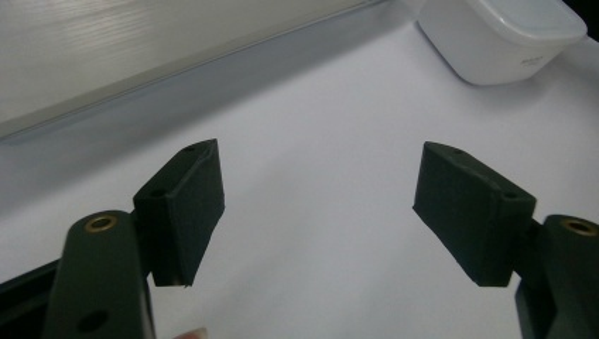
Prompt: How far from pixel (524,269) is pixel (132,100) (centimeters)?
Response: approx. 22.0 cm

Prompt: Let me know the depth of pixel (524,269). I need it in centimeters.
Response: approx. 7.2 cm

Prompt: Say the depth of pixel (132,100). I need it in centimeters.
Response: approx. 20.2 cm

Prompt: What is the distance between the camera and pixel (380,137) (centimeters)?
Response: approx. 24.0 cm

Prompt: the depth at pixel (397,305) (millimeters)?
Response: approx. 173 mm

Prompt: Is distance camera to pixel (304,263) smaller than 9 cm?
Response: no

